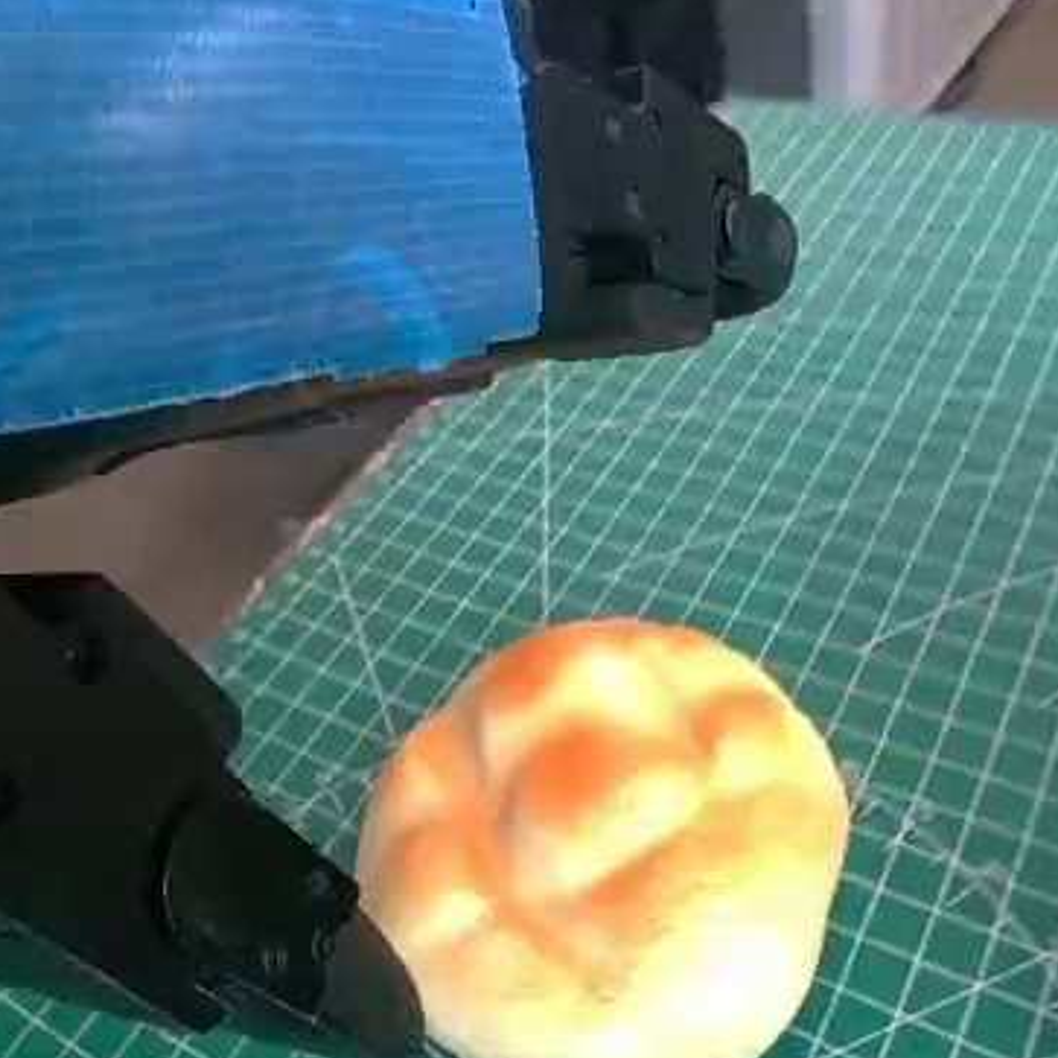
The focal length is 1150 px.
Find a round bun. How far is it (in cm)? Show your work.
Pixel: (598, 858)
Edges: (374, 796), (830, 909)
Size in pixels = √((830 - 374)² + (909 - 796)²) = 470 px
True size ≈ 7.2 cm
Depth = focal length × true size / size in pixels = 1150 × 7.2 / 470 = 17.6 cm
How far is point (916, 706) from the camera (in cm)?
22.1
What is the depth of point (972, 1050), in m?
0.17
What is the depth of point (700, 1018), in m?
0.16
